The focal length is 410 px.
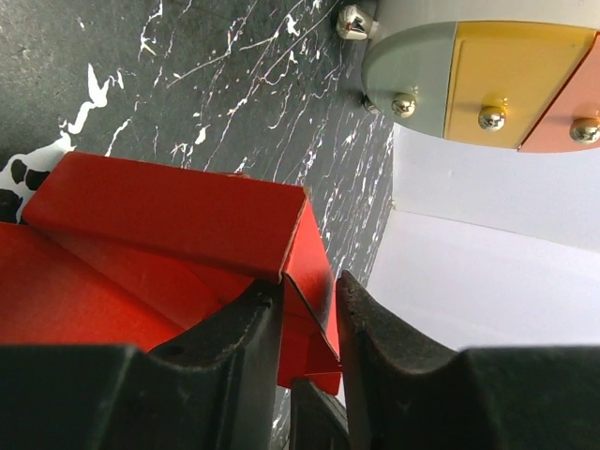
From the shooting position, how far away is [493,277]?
2.751 feet

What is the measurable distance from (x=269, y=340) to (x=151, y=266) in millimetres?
77

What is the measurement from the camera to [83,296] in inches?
5.56

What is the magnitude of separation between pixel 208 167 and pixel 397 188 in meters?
0.734

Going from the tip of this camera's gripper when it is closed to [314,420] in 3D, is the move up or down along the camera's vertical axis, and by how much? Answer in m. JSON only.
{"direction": "down", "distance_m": 0.090}

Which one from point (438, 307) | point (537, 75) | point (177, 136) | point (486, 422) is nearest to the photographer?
point (486, 422)

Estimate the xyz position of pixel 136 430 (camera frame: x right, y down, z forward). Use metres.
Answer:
(-0.016, 0.020, 0.039)

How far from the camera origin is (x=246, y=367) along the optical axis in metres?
0.075

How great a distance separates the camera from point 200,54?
0.178m

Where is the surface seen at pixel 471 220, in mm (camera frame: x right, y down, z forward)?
(382, -9, 891)

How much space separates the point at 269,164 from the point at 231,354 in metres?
0.208

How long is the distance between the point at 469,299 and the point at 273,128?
70.5cm

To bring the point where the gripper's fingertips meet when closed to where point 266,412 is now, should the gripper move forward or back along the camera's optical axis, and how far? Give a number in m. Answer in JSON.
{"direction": "back", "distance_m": 0.041}

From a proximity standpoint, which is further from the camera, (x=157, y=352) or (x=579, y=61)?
(x=579, y=61)

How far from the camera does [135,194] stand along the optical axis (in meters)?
0.116

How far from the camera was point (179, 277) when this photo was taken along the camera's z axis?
18.7 centimetres

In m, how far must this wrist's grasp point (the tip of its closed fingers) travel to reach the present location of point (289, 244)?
0.043

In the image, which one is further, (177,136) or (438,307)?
(438,307)

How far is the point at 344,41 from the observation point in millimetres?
355

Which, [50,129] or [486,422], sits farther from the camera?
[50,129]

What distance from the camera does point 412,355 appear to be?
0.072m

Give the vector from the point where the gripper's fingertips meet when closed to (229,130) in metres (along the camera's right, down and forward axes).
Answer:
(-0.040, -0.068, 0.065)

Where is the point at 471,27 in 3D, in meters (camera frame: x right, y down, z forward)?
(0.110, -0.127, 0.256)

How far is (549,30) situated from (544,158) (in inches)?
19.66

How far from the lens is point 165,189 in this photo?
0.117 meters

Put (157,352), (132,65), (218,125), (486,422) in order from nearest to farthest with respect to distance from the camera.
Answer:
(486,422)
(157,352)
(132,65)
(218,125)

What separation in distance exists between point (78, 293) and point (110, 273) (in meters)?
0.013
